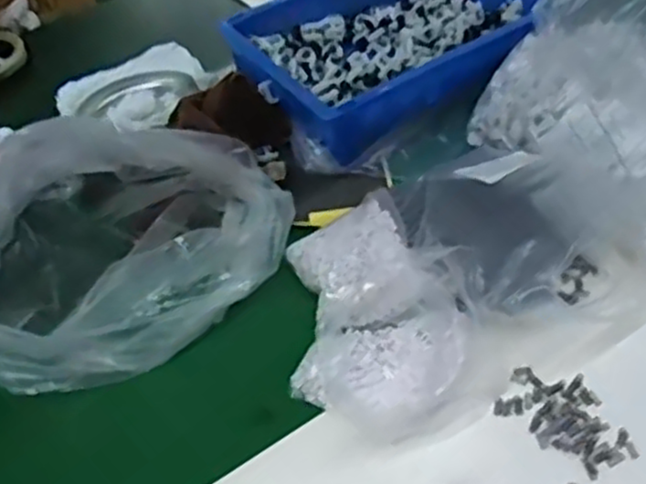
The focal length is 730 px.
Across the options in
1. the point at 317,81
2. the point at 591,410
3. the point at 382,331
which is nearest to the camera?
the point at 591,410

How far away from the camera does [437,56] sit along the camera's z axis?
740 mm

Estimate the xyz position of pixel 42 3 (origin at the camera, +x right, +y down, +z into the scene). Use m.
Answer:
(-0.867, -0.733, 2.413)

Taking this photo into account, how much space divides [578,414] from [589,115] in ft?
0.75

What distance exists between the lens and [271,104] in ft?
2.44

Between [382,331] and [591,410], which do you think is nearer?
[591,410]

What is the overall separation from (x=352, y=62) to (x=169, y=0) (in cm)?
38.5

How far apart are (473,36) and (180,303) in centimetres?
41.1

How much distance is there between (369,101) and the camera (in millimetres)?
672

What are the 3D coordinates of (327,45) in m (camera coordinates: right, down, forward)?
(0.007, -0.204, 0.793)

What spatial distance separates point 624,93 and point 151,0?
723 mm

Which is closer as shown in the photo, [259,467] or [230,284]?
[259,467]

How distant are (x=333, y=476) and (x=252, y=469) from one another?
0.174 ft

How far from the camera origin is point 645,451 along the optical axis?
45.9 cm

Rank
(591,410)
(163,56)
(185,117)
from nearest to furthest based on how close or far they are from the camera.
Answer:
(591,410)
(185,117)
(163,56)

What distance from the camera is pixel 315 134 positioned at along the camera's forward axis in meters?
0.68

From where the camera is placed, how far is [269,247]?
1.886ft

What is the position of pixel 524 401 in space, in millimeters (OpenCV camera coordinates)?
(133, 106, 467)

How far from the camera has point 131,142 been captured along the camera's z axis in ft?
1.86

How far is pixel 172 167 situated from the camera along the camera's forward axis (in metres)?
0.59

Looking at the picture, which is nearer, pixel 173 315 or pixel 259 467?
pixel 259 467

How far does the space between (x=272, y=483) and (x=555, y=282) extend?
0.826 feet

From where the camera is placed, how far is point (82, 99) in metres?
0.81
